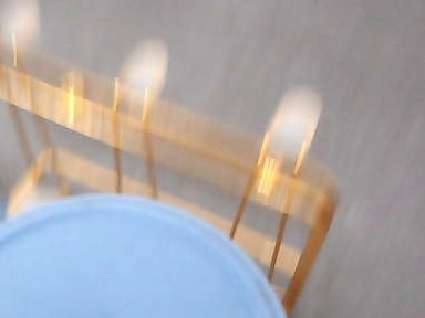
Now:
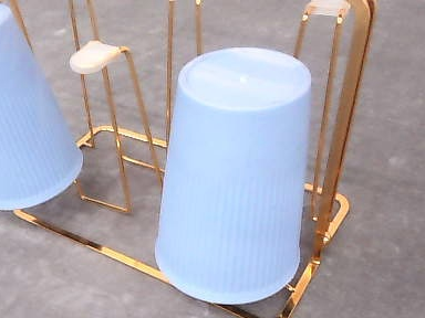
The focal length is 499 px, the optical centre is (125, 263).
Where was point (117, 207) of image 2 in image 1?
hidden
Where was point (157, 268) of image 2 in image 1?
out of view
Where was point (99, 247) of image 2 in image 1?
out of view
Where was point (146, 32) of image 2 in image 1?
[89, 15]
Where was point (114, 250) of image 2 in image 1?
out of view
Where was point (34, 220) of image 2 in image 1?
out of view
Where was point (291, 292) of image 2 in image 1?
out of view
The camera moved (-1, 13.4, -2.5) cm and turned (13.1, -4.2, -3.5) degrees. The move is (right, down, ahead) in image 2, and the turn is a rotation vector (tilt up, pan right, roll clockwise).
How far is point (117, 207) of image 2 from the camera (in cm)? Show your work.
Match in image 1: hidden, so can't triangulate
Depth ≈ 38.4 cm
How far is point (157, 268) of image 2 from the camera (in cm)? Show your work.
Match in image 1: out of view, so can't triangulate
Depth ≈ 34.2 cm
